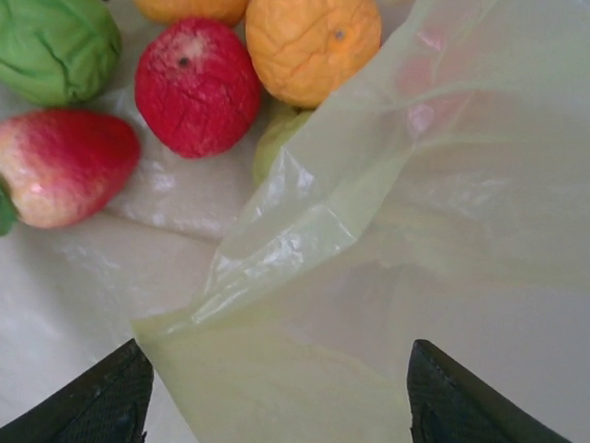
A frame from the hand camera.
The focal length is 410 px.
Prompt: Depth order question: does pixel column 125, row 262 come after the fruits at column 195, row 83 going away from the camera? Return JSON.
Response: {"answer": true}

Prompt: If I'm looking through this camera, how far away is pixel column 152, row 12, in inches? Return JSON.
Response: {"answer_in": 8.2}

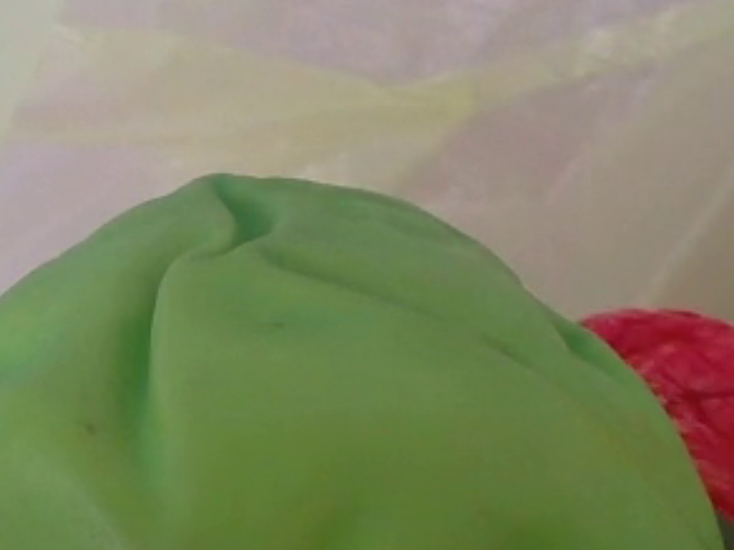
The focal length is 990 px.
Prompt: Depth order question: does the green apple at column 282, row 538 come after pixel column 551, row 94 going away from the camera? Return JSON.
Response: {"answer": false}

Prompt: If I'm looking through this camera, how far away is pixel column 471, row 408, in inches? Return JSON.
Response: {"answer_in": 2.9}

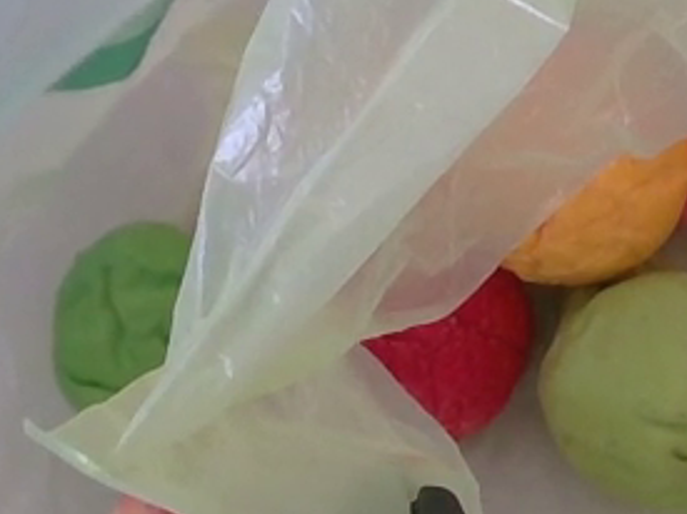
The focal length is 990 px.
Prompt: Depth order question: does the green pear at column 121, row 310 come after pixel column 603, row 363 going away from the camera? Return JSON.
Response: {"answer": true}

Prompt: If I'm looking through this camera, how far away is pixel column 618, row 305, in inches? Return JSON.
Response: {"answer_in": 9.6}

